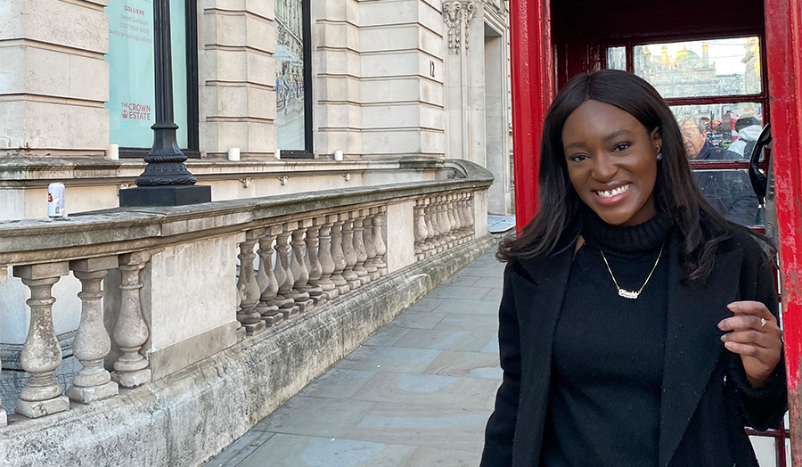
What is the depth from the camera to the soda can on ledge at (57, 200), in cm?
365.8
